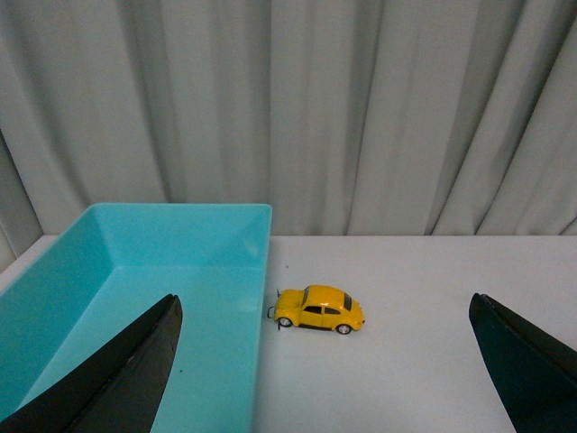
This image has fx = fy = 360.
- the toy at (320, 309) depth value: 42.2 centimeters.
- pixel (207, 42) distance from lens: 43.4 centimeters.
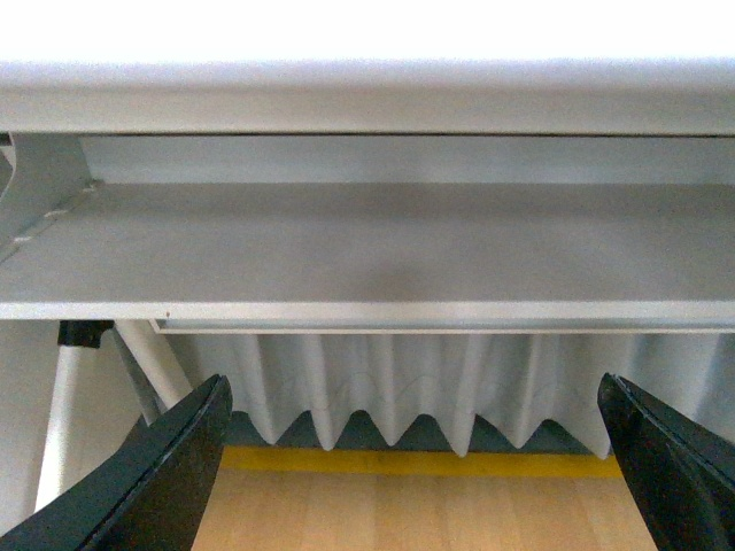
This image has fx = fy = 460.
- pixel (342, 440) depth value: 82.4 centimeters.
- pixel (47, 510) distance from lens: 6.3 centimeters.
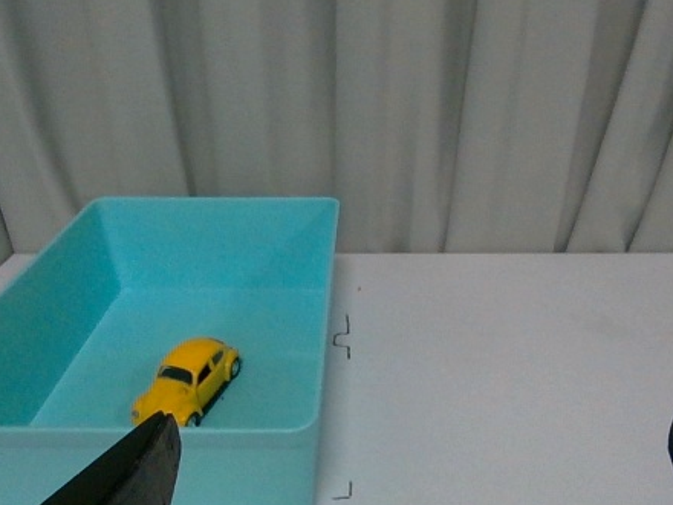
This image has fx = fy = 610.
- the yellow beetle toy at (187, 380) depth value: 42.6 centimeters.
- the turquoise bin at (262, 487) distance from lens: 33.5 centimeters.
